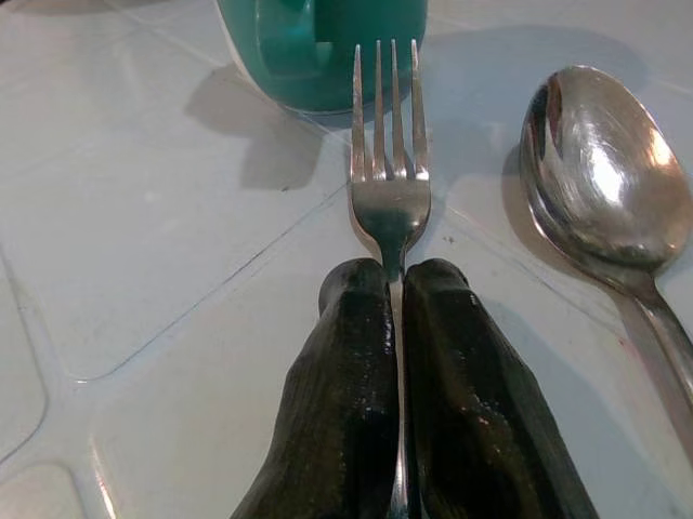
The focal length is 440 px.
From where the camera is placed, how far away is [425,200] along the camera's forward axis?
132mm

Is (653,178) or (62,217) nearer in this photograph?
(653,178)

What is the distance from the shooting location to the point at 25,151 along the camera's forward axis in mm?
176

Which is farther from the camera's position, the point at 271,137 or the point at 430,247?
the point at 271,137

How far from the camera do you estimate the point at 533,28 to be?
0.205 meters

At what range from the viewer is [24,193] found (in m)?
0.157

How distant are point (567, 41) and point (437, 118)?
87mm

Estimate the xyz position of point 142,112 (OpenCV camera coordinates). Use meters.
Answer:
(-0.086, -0.060, 0.188)

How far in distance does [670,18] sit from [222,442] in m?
0.247

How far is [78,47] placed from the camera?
0.250 m

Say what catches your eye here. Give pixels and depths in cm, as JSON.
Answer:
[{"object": "steel spoon", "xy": [606, 174], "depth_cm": 10.9}, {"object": "steel fork", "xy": [391, 202], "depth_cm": 13.4}]

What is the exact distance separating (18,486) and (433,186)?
122mm

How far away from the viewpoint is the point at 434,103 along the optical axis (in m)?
0.165

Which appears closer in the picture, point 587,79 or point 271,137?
point 587,79

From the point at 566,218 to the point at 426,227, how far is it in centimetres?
3.7

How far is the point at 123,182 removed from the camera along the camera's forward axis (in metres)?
0.155

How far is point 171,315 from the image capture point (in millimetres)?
114

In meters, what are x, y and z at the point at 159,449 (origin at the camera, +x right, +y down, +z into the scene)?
(-0.038, 0.040, 0.090)
